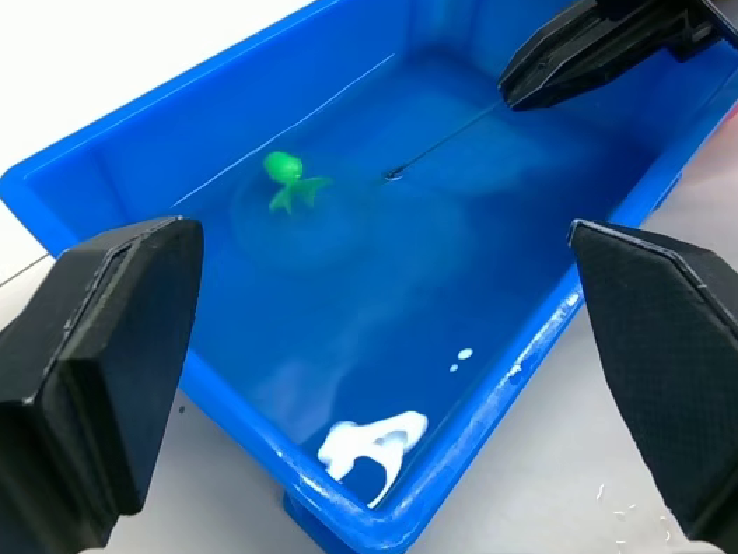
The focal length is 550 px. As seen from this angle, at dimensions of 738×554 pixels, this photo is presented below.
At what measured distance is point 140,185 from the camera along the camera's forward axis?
241 millimetres

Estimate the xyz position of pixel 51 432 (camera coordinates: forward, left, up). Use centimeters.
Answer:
(5.5, 3.3, -1.6)

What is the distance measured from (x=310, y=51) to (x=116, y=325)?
24.2 cm

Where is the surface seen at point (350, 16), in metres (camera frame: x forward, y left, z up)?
(0.280, 0.010, 0.135)

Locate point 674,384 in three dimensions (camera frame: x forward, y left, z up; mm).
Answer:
(73, -40, -14)

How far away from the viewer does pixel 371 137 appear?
0.299 m

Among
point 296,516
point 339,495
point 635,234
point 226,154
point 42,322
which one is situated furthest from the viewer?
point 226,154

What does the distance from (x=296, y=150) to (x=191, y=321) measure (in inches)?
8.18

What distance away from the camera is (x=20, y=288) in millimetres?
250

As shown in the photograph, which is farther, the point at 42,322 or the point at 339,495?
the point at 339,495

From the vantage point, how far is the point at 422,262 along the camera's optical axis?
0.837 ft

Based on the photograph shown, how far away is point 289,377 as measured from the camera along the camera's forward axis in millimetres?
220

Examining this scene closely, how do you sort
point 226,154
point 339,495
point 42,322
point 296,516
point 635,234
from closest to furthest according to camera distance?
point 42,322 → point 635,234 → point 339,495 → point 296,516 → point 226,154

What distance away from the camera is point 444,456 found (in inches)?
5.81

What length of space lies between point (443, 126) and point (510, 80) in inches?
2.81

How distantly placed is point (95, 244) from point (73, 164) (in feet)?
0.540

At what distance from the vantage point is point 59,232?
0.617ft

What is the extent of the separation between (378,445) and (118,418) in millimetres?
154

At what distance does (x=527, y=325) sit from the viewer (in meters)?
0.169

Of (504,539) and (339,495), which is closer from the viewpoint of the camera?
(339,495)

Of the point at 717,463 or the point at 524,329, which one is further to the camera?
the point at 524,329

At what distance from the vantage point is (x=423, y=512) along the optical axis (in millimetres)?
138

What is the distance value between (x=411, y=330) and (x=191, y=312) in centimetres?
14.9
